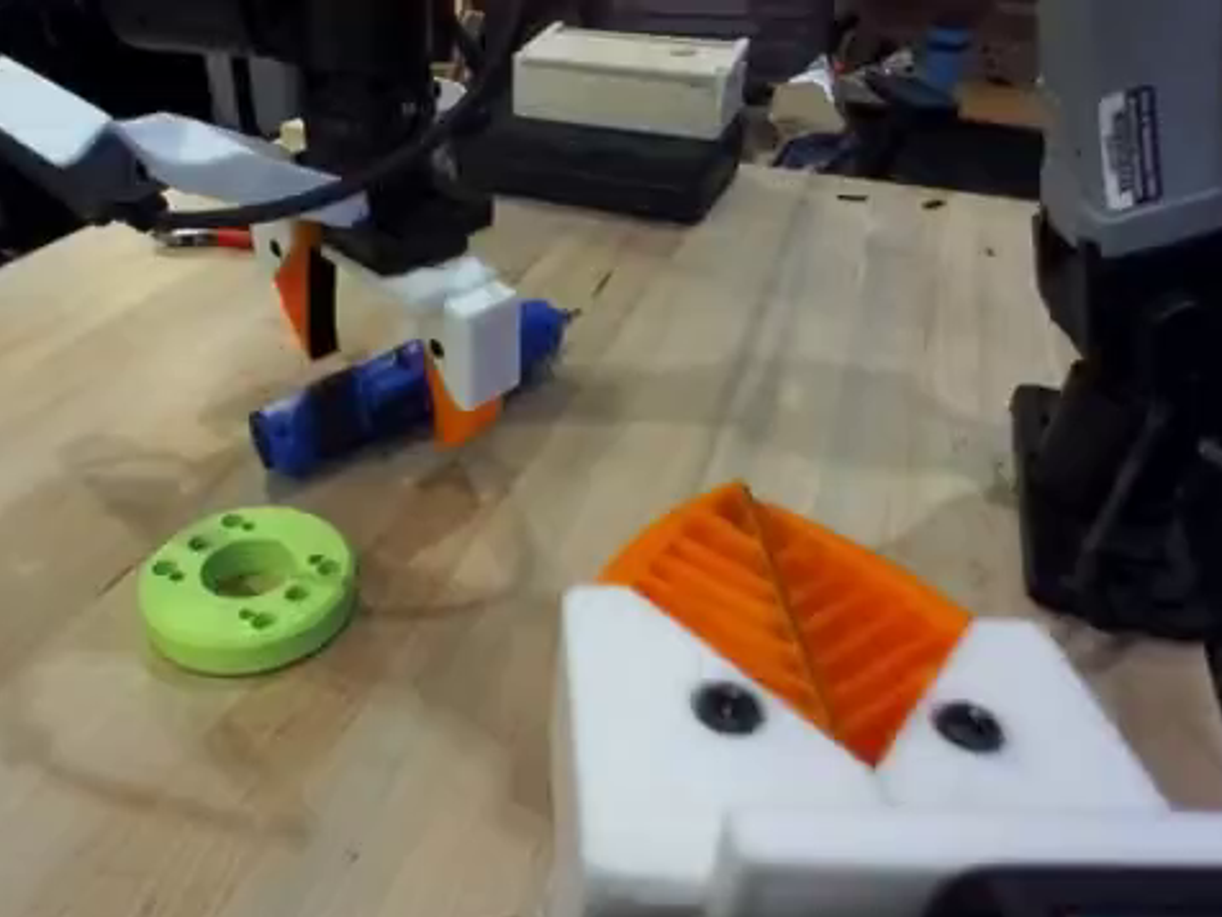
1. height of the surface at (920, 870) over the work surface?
222 mm
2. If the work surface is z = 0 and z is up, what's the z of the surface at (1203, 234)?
156 mm
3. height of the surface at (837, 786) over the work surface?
214 mm
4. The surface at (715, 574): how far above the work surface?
205 mm
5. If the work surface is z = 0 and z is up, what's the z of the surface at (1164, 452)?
66 mm
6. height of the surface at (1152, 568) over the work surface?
16 mm
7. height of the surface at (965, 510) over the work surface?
0 mm
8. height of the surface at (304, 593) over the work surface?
17 mm
